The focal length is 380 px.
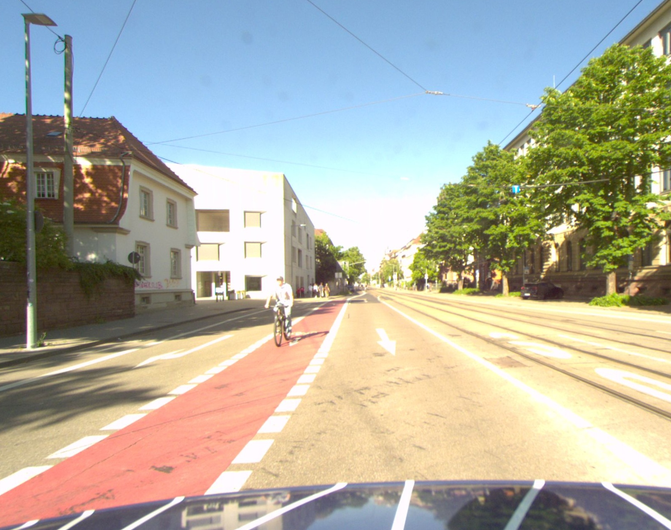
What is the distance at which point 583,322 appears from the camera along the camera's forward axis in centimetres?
1320

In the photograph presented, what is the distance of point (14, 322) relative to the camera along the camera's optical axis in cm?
1427

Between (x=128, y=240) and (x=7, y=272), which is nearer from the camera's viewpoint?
(x=7, y=272)

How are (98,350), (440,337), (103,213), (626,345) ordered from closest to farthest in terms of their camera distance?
(626,345)
(440,337)
(98,350)
(103,213)

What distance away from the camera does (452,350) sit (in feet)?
29.0

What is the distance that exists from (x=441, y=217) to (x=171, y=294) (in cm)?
3623

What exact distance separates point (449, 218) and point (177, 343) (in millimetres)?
44091

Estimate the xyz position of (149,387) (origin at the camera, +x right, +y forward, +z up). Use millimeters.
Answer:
(-3133, 7402, -2170)

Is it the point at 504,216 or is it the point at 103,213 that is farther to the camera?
the point at 504,216

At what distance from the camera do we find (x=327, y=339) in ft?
39.1

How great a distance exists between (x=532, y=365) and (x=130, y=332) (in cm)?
1446

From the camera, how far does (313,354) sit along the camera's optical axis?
9473 millimetres

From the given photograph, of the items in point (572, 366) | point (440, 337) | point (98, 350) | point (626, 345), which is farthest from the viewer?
point (98, 350)

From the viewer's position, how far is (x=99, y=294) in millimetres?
18234

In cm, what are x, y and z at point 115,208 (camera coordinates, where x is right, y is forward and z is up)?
(-1024, 2136, 266)

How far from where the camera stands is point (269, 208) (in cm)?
4411

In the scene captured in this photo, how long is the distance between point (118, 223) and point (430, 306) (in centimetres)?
1765

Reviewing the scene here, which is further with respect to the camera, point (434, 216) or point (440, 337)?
point (434, 216)

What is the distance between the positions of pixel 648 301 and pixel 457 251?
30.3 m

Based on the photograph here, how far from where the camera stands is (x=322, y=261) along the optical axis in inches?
3130

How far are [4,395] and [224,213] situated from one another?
41.2 m

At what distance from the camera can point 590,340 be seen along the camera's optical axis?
29.8 feet

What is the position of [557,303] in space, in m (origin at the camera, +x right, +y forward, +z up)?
(15.63, 24.25, -2.66)
